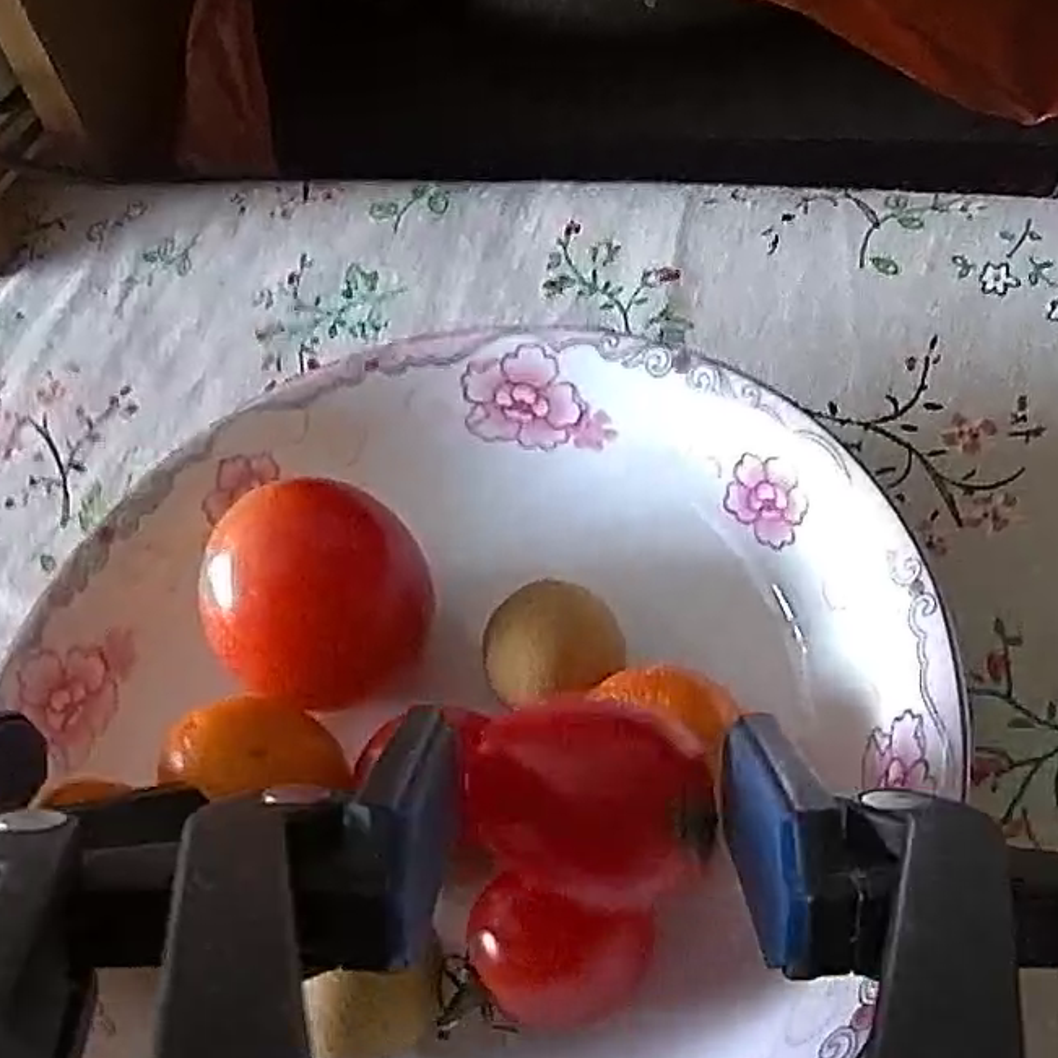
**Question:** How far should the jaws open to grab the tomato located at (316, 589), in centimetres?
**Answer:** 4.3 cm

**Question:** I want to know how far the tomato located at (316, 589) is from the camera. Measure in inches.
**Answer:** 8.2 in

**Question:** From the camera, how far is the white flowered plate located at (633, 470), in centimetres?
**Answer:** 23.7 cm

